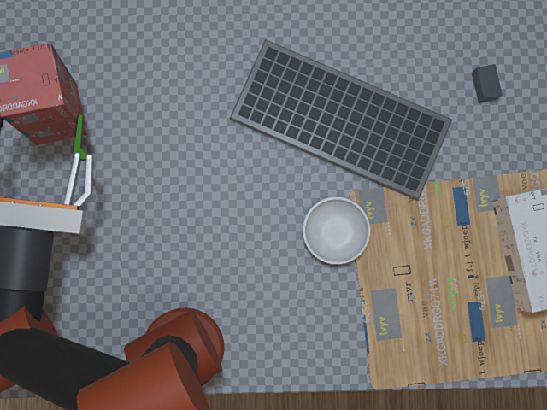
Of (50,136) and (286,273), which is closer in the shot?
(50,136)

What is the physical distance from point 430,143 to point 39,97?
549mm

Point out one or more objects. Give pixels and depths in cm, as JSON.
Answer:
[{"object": "bowl", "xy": [336, 231], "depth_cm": 107.1}, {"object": "keyboard", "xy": [341, 120], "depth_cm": 107.3}]

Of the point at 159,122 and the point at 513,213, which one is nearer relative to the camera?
the point at 513,213

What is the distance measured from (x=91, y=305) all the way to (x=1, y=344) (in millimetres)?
228

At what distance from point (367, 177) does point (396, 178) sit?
0.041m

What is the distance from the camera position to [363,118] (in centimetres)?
107.6

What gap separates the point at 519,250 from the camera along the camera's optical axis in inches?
39.70

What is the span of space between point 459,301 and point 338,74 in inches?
14.83

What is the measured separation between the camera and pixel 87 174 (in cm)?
91.9

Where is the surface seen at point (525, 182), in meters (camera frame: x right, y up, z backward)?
(0.371, 0.033, -1.083)

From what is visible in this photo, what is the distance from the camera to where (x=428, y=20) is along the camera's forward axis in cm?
110.6

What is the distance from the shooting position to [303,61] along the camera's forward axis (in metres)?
1.083

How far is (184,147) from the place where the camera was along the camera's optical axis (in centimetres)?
108.8

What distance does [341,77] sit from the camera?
1081mm

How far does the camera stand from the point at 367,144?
3.509ft

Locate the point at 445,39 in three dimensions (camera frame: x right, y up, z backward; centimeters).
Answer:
(25.9, 24.9, -110.4)
